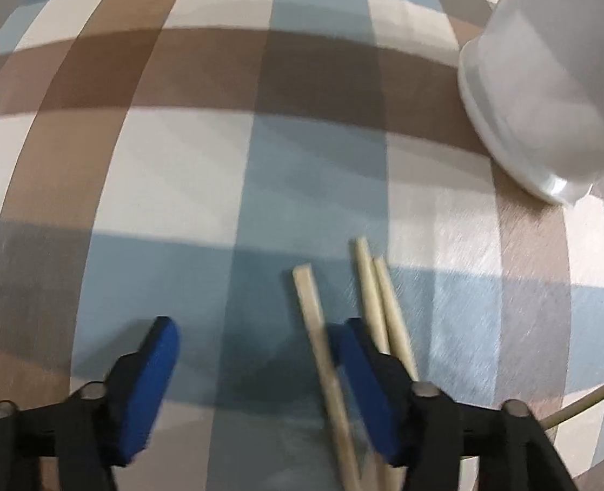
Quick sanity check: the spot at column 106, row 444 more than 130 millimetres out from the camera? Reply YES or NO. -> NO.
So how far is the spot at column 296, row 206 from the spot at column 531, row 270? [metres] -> 0.127 metres.
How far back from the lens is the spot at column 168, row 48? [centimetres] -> 14.8 centimetres.
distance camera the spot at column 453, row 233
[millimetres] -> 142 millimetres.
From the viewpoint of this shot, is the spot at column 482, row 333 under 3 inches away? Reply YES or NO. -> NO.
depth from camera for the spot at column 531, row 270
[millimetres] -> 145 millimetres.
